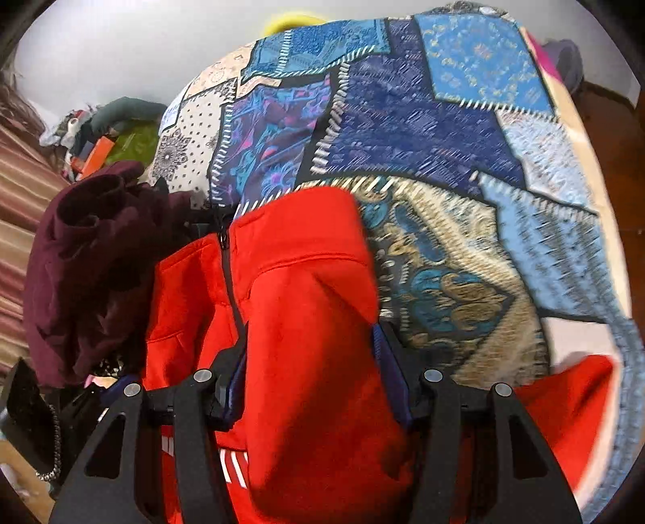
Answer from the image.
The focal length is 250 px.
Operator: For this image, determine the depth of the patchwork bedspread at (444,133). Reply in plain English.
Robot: 204mm from the camera.
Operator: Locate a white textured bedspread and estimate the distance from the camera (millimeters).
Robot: I can't tell, because I don't see any white textured bedspread.
